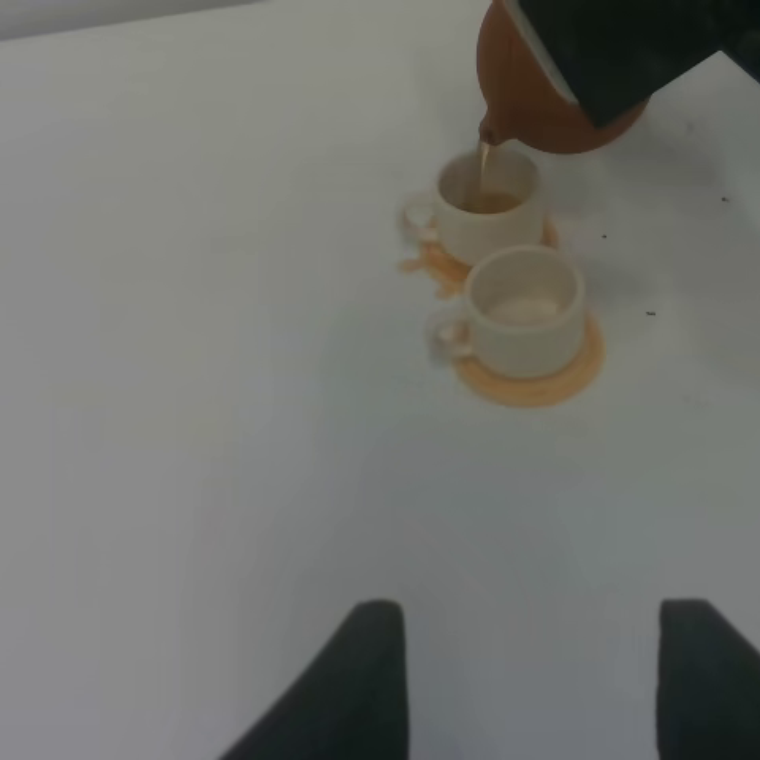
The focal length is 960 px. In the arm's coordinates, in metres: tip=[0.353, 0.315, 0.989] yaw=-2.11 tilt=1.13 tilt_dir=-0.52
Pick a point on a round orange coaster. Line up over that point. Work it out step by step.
Round orange coaster: pixel (545, 391)
Where the gripper would land: below the picture
Error right in the picture: about 0.003 m
Error up in the picture: about 0.180 m
Picture right, in the arm's axes = (cos(yaw), sin(yaw)) = (cos(-2.11), sin(-2.11)) = (-0.513, -0.858)
Picture up, in the arm's axes = (-sin(yaw), cos(yaw)) = (0.858, -0.513)
Move = error right * picture right + error up * picture up = 0.003 * (-0.513, -0.858) + 0.180 * (0.858, -0.513) = (0.153, -0.095) m
New position = tip + move = (0.353, 0.315) + (0.153, -0.095) = (0.506, 0.220) m
Length of the move = sqrt(0.153^2 + (-0.095)^2) = 0.180 m
Lined up already (within 0.02 m)? 0.180 >= 0.02, so no
